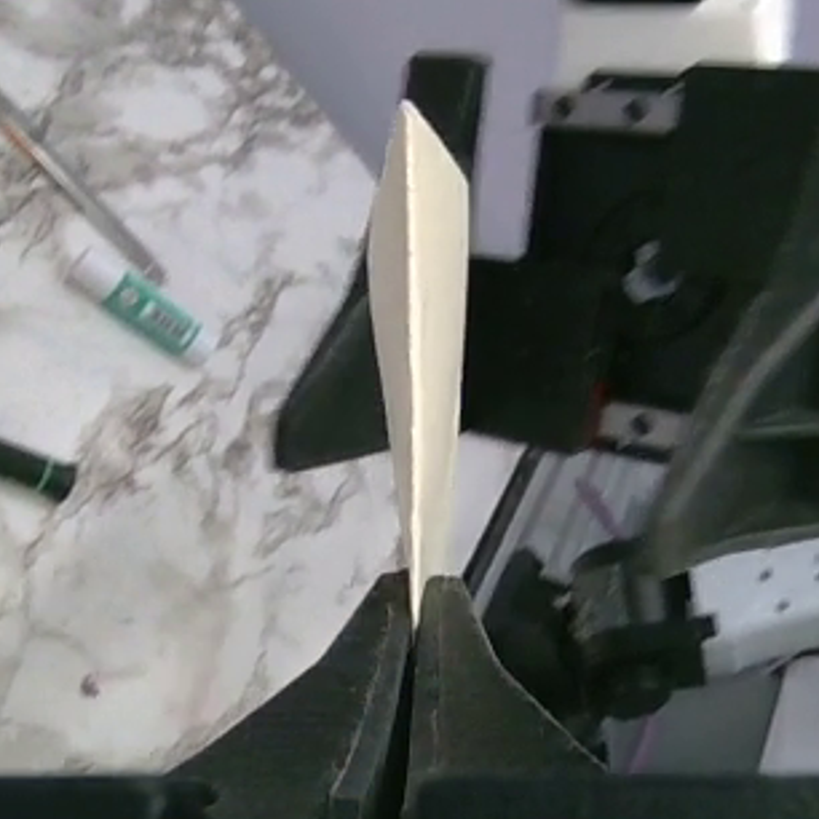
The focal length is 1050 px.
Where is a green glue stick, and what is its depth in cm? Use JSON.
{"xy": [113, 285], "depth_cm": 54.8}
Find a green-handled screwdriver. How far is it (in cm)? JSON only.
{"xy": [52, 477], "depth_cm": 46.0}
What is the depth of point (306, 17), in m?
0.753
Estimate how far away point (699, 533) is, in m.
0.193
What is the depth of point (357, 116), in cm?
78.2
